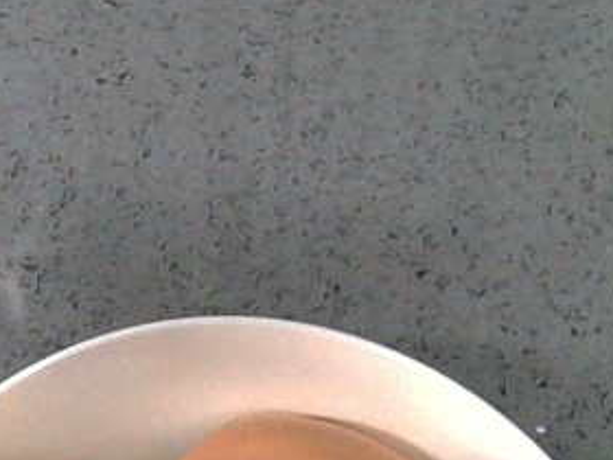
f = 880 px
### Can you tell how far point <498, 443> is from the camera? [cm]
roughly 12.9 centimeters

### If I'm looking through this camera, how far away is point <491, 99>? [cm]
roughly 23.9 centimeters

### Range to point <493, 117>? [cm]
roughly 23.5 centimeters

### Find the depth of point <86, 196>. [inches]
roughly 8.5 inches

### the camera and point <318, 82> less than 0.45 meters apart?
yep

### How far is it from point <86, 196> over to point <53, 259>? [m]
roughly 0.021 meters

